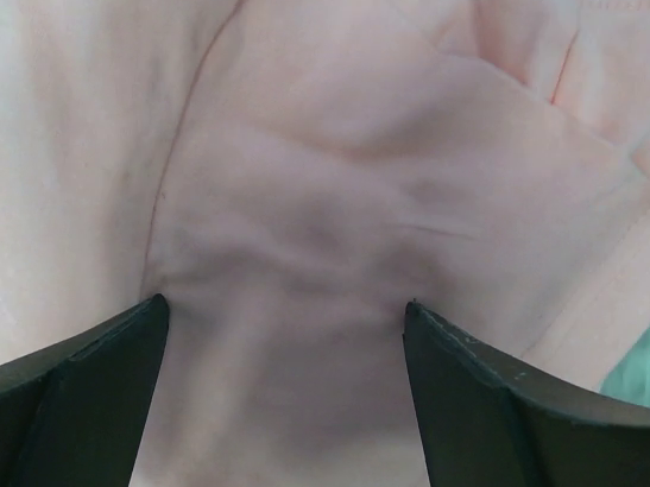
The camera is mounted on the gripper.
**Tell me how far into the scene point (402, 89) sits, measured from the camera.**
14.1 cm

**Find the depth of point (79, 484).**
8.9 cm

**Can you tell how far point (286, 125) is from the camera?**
14.1 cm

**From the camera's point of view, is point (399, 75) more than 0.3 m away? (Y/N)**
N

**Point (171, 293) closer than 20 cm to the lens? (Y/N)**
Y

